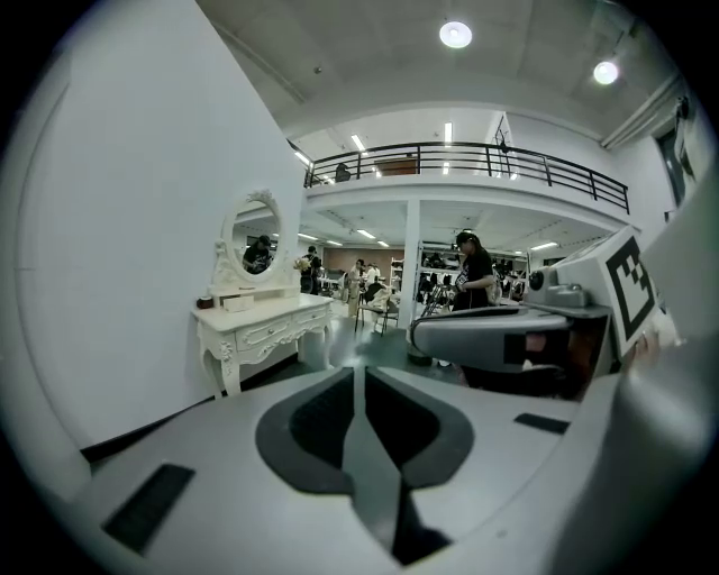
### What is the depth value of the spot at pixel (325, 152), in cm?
409.4 centimetres

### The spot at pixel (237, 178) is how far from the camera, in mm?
892 millimetres

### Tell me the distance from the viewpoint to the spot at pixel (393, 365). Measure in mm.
1810 millimetres

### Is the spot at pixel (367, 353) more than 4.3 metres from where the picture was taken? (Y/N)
N

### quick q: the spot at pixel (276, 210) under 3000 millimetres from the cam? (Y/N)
Y

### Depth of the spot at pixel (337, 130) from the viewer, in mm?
3592 millimetres

